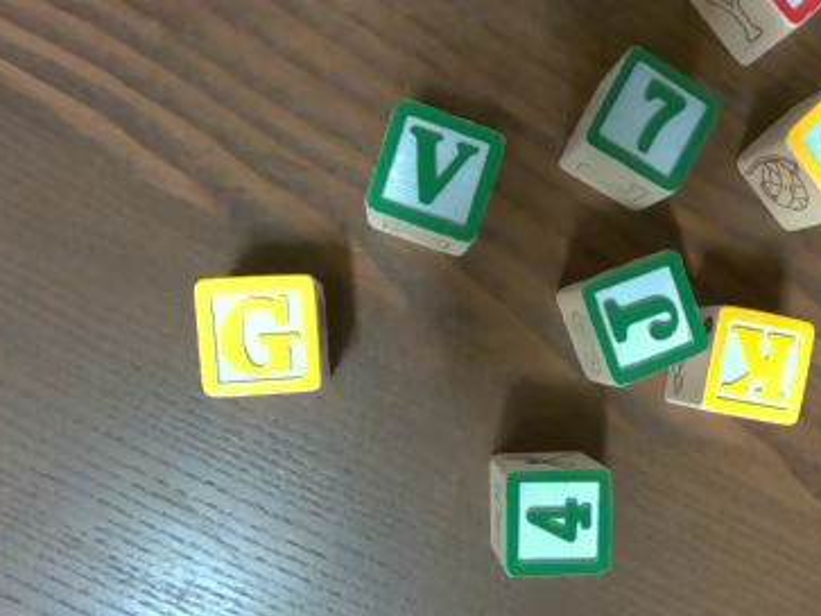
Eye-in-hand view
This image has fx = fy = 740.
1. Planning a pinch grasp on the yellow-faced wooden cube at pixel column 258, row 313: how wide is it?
approximately 3.1 cm
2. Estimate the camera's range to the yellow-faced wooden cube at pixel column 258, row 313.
approximately 18.8 cm
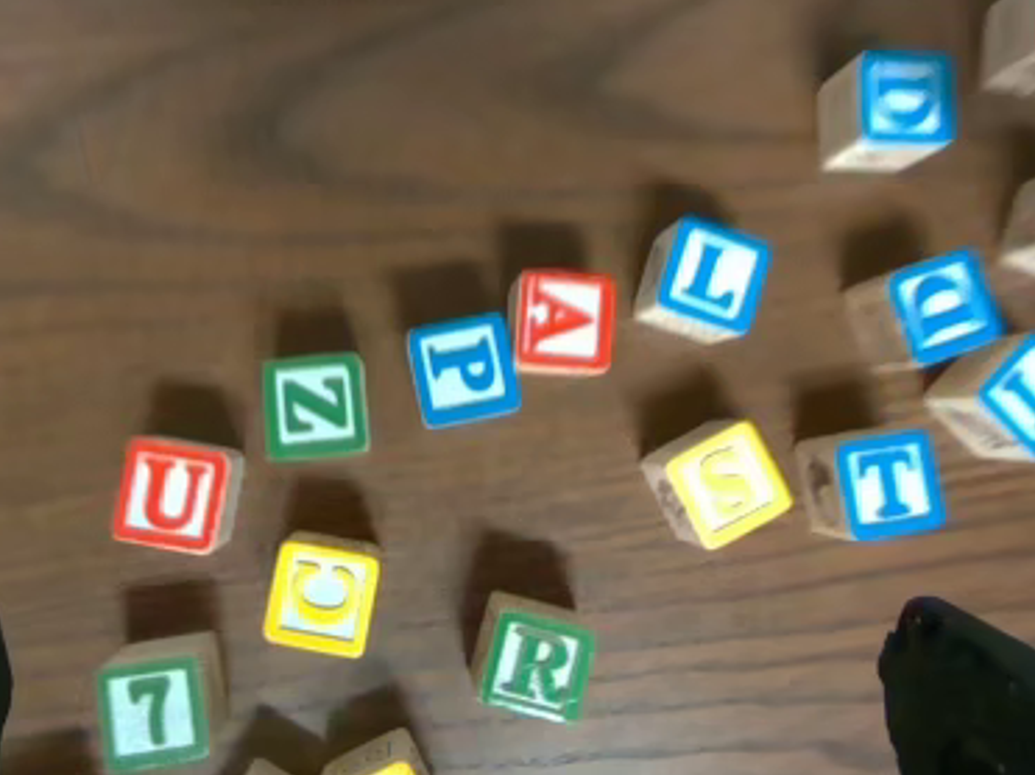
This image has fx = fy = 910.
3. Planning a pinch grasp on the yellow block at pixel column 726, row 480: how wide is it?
approximately 3.0 cm
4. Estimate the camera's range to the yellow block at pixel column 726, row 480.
approximately 27.7 cm
